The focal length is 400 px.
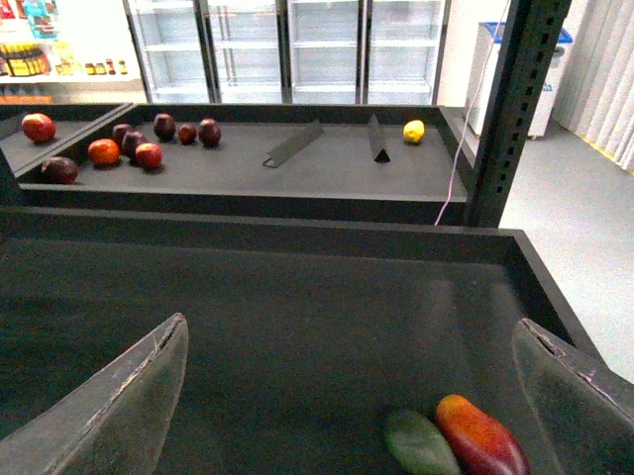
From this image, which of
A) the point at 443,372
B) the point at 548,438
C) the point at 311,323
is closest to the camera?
the point at 548,438

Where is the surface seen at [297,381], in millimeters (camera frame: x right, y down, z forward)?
(-28, 200, 566)

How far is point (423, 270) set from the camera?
0.780 m

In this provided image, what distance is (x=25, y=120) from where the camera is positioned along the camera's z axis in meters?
1.391

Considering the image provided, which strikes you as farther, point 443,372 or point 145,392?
point 443,372

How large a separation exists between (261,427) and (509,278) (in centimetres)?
53.1

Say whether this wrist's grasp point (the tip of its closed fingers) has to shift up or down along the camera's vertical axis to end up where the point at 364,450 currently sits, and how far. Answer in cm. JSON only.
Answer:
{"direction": "down", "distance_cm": 23.1}

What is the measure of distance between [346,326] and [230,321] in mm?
196

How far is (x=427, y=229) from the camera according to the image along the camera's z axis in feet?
2.572

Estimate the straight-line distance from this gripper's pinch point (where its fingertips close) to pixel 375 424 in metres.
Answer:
0.463

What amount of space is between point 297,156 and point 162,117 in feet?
1.716

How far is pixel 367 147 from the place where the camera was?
1.324m

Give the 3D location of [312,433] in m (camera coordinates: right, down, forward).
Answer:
(-0.006, 0.243, 0.497)

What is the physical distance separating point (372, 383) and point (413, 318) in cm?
15.7

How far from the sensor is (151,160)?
1191mm

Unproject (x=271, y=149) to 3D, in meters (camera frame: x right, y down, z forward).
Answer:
(-0.146, -0.299, 1.275)

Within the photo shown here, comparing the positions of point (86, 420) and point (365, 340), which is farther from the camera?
point (365, 340)

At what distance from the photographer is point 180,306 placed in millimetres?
700

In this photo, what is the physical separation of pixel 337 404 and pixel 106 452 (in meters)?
0.503

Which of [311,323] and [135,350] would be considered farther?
[311,323]

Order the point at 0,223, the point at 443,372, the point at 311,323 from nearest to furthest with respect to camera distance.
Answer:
the point at 443,372
the point at 311,323
the point at 0,223

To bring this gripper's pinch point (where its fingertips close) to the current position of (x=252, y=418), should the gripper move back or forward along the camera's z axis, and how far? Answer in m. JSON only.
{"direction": "forward", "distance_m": 0.419}

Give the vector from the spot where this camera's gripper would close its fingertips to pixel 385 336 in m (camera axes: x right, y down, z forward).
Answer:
(0.103, 0.131, 0.537)

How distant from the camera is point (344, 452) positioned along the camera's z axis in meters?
0.475

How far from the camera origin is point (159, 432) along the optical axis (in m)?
0.083

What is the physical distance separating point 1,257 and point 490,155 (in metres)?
1.013

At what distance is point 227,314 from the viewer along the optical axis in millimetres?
684
